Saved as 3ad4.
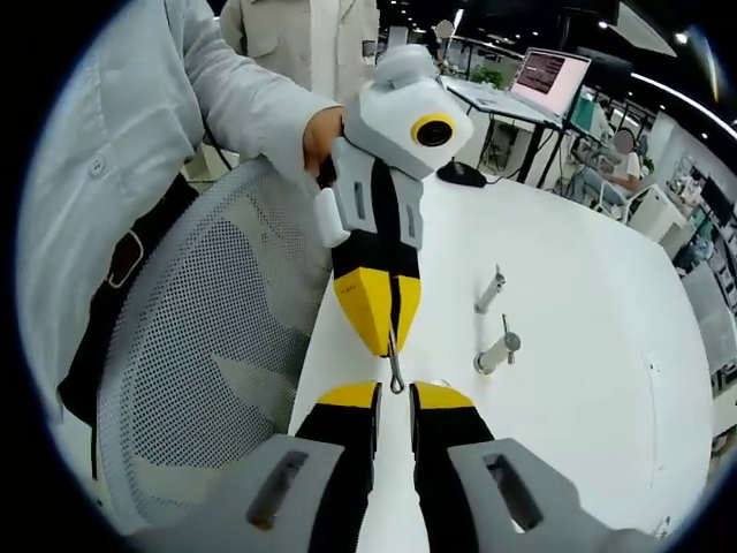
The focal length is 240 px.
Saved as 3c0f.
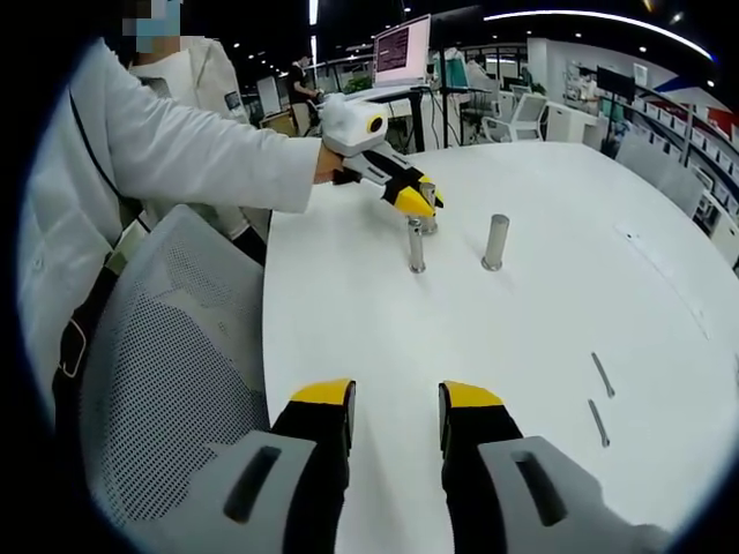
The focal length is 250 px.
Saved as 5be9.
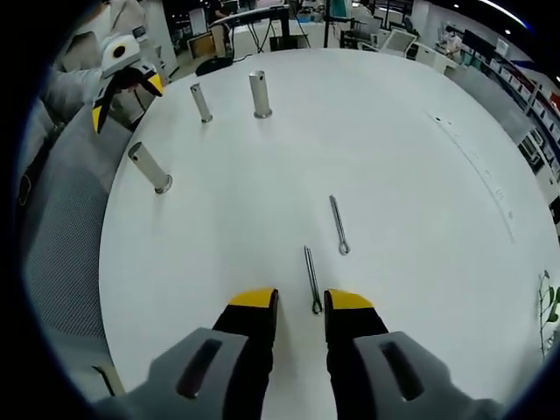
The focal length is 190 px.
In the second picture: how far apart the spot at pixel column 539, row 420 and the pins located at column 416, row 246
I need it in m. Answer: Looks like 0.208 m.
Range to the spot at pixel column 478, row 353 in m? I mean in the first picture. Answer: Approximately 0.252 m.
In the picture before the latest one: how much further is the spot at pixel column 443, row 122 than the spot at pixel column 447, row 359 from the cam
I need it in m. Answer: The spot at pixel column 443, row 122 is farther by 1.487 m.
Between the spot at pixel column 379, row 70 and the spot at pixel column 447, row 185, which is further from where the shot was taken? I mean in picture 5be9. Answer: The spot at pixel column 379, row 70, it's more distant.
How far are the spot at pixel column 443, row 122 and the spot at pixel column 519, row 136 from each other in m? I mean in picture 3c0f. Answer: Roughly 0.788 m.
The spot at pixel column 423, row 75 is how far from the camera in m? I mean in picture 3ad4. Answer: About 0.110 m.
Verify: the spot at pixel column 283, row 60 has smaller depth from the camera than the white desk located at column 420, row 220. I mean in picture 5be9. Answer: No.
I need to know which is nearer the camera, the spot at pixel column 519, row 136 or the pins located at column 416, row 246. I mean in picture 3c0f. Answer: The pins located at column 416, row 246 is closer to the camera.
